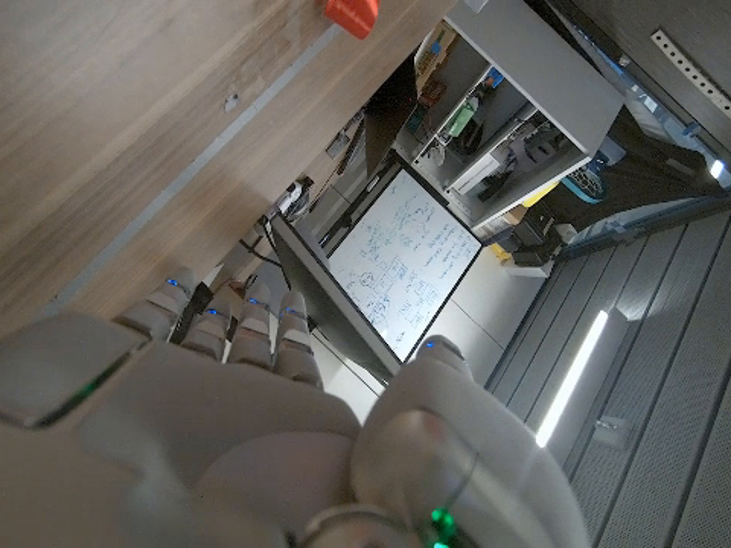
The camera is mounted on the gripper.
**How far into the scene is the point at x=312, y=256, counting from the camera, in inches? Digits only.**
22.7

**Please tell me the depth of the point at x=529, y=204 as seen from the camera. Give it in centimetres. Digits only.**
245.2

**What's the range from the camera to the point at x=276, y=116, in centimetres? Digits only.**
34.6

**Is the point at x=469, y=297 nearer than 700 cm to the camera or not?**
yes

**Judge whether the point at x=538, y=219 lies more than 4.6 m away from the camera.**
no

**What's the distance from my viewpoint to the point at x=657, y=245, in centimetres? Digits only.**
222.6

